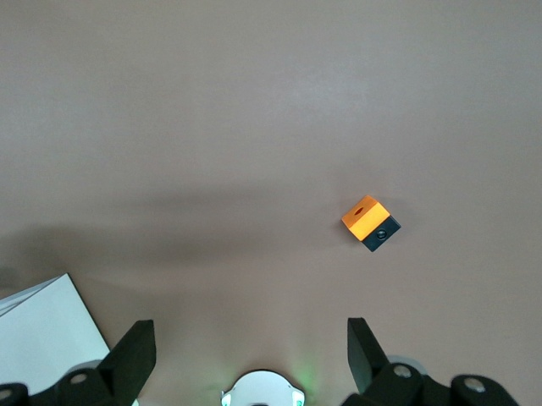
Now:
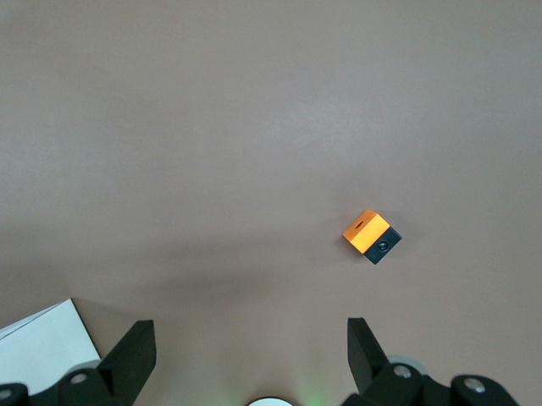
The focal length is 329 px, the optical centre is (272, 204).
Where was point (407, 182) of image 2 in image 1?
[410, 168]
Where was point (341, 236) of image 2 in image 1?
[340, 221]
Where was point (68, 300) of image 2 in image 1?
[65, 275]
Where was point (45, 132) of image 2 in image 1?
[33, 103]
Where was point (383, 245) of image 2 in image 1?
[381, 233]
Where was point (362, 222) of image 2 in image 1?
[361, 208]
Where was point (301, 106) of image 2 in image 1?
[305, 85]
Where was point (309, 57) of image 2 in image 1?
[316, 30]
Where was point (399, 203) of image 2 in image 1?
[400, 189]
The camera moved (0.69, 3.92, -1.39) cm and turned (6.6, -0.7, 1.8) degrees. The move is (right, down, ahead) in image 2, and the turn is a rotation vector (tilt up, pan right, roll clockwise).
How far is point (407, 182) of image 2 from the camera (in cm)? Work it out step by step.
Match in image 1: (410, 168)
Lens distortion: small
Corrected for the turn = (410, 168) rotated by (-6.6, 0.7, -1.8) degrees = (413, 202)
Shift in y = 202 - 182 = 20 px
Pixels from centre = 202 - 204 = -2 px
Depth = (focal length * move down - pixels from centre * move ahead) / shift = (329 * 3.92 - (-2) * (-1.39)) / 20 = (1289.68 - 2.78) / 20 = 1286.9 / 20 = 64.3 cm
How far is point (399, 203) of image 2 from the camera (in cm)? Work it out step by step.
Match in image 1: (400, 189)
Lens distortion: small
Corrected for the turn = (400, 189) rotated by (-6.6, 0.7, -1.8) degrees = (405, 223)
Shift in y = 223 - 203 = 20 px
Pixels from centre = 223 - 204 = 19 px
Depth = (focal length * move down - pixels from centre * move ahead) / shift = (329 * 3.92 - 19 * (-1.39)) / 20 = (1289.68 - (-26.41)) / 20 = 1316.09 / 20 = 65.8 cm
